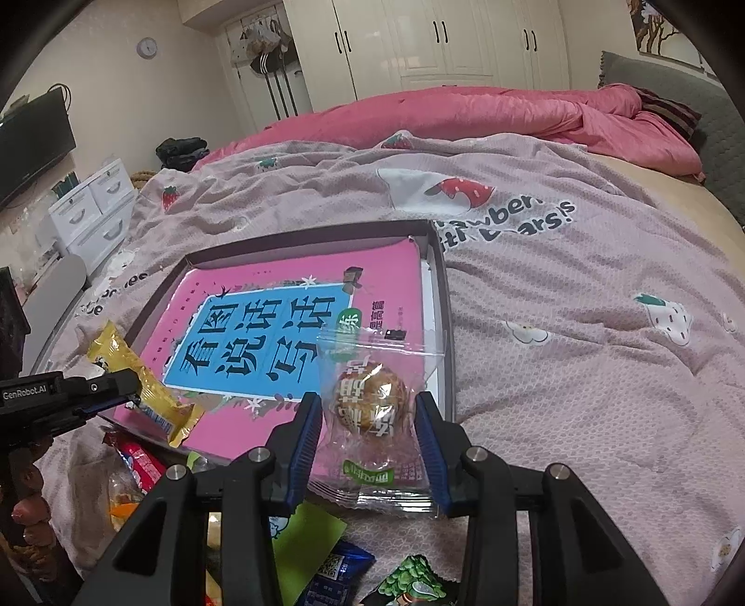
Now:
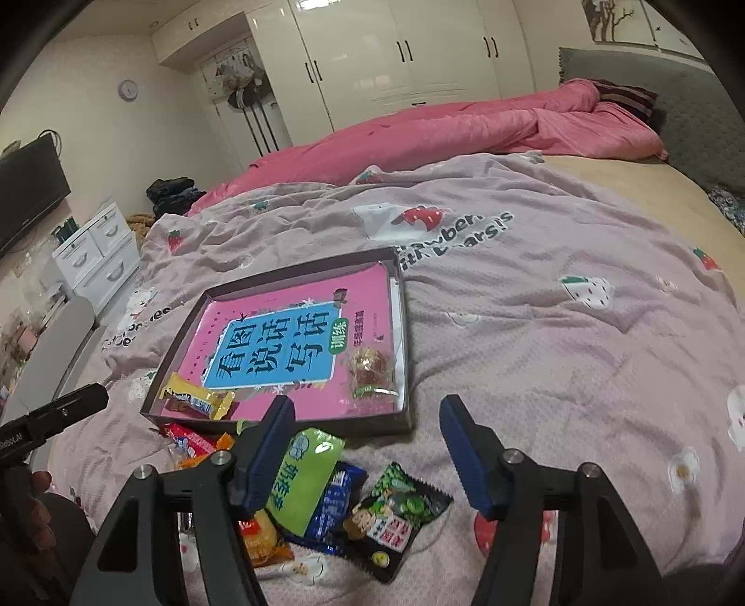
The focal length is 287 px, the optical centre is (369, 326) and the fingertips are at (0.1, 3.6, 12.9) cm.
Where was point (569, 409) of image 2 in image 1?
[646, 478]
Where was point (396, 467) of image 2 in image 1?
[421, 561]
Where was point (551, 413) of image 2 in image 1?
[628, 485]
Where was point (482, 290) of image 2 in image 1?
[544, 294]
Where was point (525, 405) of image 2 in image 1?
[606, 476]
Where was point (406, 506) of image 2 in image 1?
out of view
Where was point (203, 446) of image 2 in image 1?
[150, 473]
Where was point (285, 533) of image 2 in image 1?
out of view
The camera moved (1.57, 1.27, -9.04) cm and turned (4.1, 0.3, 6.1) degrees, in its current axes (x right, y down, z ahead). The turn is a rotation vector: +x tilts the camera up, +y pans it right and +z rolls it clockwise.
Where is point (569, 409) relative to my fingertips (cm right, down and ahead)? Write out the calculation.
Match in image 1: (646, 478)
Lens distortion: too large to triangulate
Depth ≈ 16.8 cm
Right of the camera ≈ 14.9 cm
Down from the camera ≈ 6.2 cm
From the fingertips = (right, down, depth) - fingertips = (14.9, 6.2, 16.8) - (0.1, 3.6, 12.9) = (14.8, 2.6, 3.9) cm
Is that point where the fingertips would close? no
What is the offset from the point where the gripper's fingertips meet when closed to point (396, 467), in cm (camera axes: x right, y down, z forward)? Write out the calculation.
Match in image 1: (421, 561)
Lens distortion: too large to triangulate
Depth ≈ 17.8 cm
Right of the camera ≈ 1.9 cm
Down from the camera ≈ 9.7 cm
From the fingertips = (right, down, depth) - fingertips = (1.9, 9.7, 17.8) - (0.1, 3.6, 12.9) = (1.8, 6.1, 4.9) cm
Is that point where the fingertips would close? no
